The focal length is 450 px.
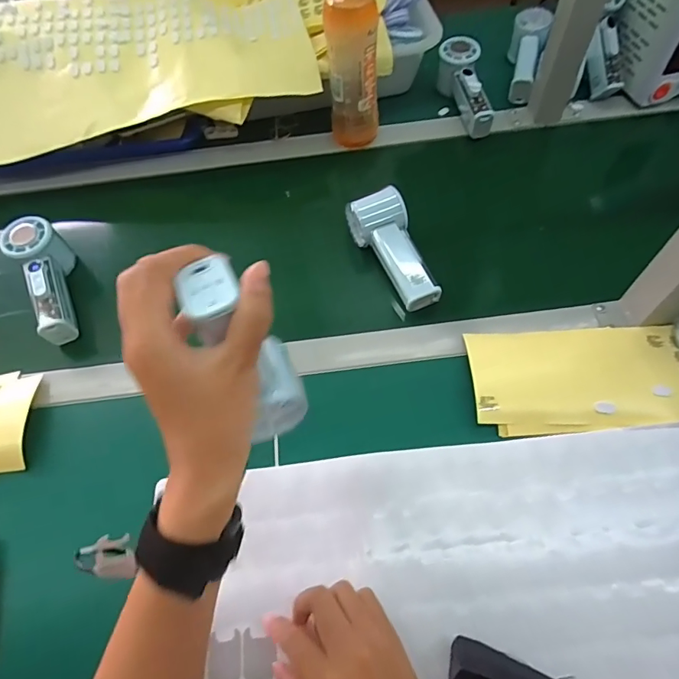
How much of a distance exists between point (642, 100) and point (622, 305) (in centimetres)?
34.4

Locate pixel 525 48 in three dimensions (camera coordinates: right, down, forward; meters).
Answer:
(0.274, -0.427, 0.655)

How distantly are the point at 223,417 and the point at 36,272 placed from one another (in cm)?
39.7

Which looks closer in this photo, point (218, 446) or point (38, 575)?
point (218, 446)

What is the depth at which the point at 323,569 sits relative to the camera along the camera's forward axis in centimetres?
36.0

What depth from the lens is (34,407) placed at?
1.494 ft

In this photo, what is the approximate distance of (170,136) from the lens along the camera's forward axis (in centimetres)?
64.8

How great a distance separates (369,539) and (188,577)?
0.171m

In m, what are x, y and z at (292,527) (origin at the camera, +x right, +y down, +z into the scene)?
(-0.040, 0.158, 0.376)

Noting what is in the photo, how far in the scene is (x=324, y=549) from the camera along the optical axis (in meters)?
0.366

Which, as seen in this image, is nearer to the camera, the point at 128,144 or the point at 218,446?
the point at 218,446

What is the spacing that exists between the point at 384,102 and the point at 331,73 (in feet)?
0.598

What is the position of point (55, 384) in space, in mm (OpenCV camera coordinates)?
(-306, 49, 481)

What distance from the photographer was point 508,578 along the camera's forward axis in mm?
347

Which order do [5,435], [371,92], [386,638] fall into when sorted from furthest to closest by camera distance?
1. [371,92]
2. [5,435]
3. [386,638]

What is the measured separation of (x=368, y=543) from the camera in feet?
1.195

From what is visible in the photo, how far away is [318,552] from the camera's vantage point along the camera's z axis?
36.6cm

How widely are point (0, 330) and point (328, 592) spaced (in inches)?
23.52

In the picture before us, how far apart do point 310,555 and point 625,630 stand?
0.786ft

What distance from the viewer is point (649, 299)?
17.13 inches

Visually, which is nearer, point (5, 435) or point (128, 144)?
point (5, 435)

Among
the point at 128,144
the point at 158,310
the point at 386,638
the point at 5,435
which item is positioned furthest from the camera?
the point at 128,144

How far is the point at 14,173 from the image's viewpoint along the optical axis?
2.187 feet
